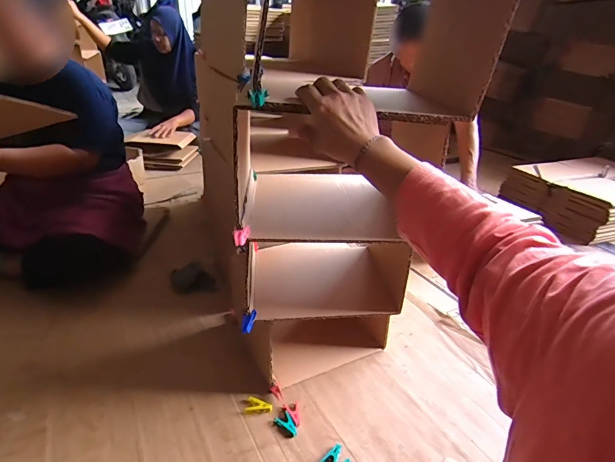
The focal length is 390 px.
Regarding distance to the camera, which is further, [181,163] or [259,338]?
[181,163]

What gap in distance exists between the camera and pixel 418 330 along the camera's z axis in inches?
38.03

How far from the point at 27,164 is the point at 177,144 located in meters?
0.988

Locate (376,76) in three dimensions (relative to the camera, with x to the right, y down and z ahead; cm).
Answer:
(28.0, -62.3, 156.2)

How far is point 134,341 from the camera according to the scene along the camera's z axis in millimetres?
898

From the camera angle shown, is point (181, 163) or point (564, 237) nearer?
point (564, 237)

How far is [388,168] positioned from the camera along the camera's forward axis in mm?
436

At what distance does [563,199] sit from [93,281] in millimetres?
1586

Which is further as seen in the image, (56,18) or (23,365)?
(56,18)

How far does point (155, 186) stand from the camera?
5.698 ft

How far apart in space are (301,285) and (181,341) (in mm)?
315

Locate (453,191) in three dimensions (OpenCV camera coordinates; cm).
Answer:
(15.1, -4.0, 39.8)

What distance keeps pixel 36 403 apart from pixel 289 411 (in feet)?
1.646

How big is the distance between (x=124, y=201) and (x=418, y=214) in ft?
3.383

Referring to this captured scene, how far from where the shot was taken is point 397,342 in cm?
93.1

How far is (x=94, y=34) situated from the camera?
206.0 centimetres

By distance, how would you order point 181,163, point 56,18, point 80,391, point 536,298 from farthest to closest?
point 181,163
point 56,18
point 80,391
point 536,298

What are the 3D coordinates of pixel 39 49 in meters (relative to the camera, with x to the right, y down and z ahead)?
(-0.711, -0.481, 1.024)

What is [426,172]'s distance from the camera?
0.423 metres

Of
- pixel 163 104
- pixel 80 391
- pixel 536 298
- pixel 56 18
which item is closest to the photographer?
pixel 536 298

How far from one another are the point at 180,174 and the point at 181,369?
1184 mm

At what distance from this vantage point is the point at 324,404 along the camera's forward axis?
779 millimetres

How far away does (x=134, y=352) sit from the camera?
0.871 metres
